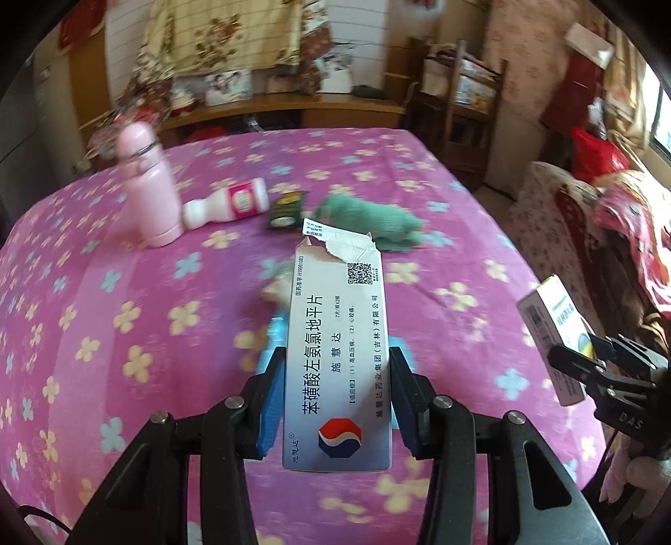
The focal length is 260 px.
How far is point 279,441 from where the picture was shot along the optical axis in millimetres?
168

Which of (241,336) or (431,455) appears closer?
(431,455)

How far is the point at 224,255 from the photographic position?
11.08 inches

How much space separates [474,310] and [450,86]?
4.272ft

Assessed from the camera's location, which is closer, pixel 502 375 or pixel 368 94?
pixel 502 375

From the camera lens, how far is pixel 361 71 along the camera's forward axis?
1.144m

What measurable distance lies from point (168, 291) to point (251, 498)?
22.3 cm

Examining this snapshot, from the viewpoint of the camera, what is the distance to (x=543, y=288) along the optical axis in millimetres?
152

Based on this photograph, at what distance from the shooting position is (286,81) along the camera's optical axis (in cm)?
111.0

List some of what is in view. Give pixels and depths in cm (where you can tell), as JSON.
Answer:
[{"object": "upright pink flask", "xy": [149, 193], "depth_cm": 22.6}, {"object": "pink flowered tablecloth", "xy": [105, 293]}, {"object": "small dark sachet", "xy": [287, 207], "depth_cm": 31.7}]

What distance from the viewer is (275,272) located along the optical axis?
0.888 feet

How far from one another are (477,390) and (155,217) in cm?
40.2

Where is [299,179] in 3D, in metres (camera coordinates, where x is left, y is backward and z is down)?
(0.059, -0.401, -0.181)

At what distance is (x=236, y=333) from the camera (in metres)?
0.223

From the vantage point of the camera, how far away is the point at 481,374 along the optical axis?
0.210m

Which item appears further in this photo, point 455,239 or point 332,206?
point 455,239

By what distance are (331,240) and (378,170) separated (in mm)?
377

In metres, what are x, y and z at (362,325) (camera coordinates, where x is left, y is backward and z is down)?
(-0.012, -0.113, 0.017)
